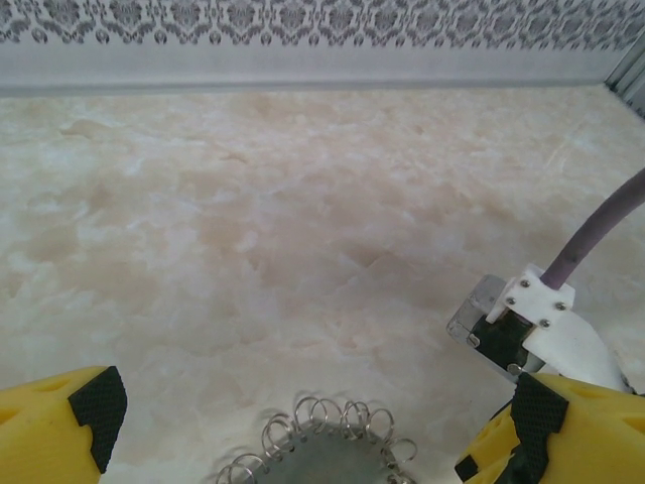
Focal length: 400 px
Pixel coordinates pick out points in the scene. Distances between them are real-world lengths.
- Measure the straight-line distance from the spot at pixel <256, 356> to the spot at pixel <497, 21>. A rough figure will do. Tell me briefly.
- roughly 21 in
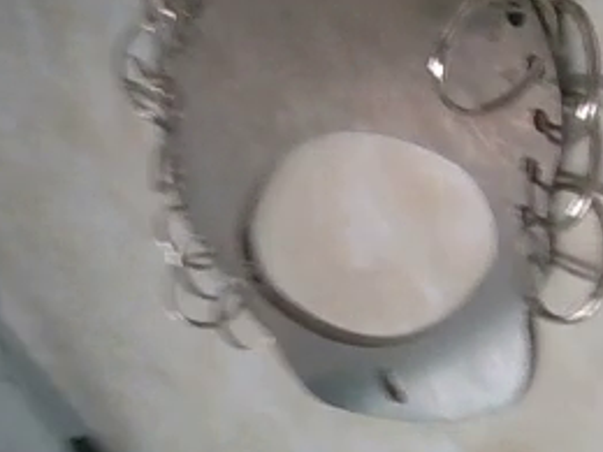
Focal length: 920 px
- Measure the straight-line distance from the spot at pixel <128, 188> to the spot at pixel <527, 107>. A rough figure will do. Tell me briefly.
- roughly 9 in
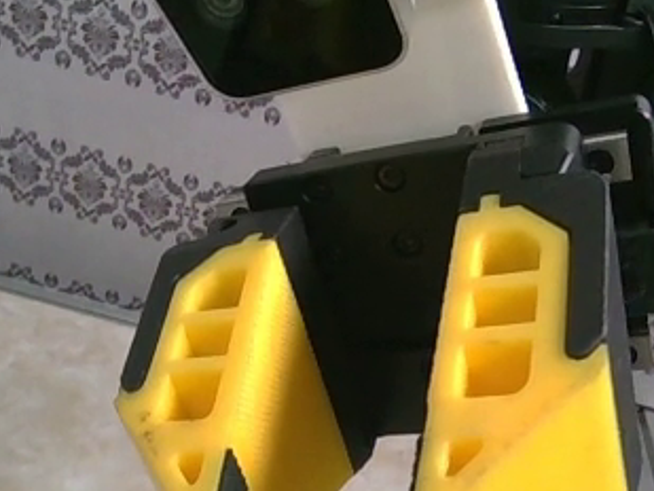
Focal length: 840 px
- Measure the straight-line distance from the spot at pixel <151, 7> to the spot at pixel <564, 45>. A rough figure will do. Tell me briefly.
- roughly 21 in
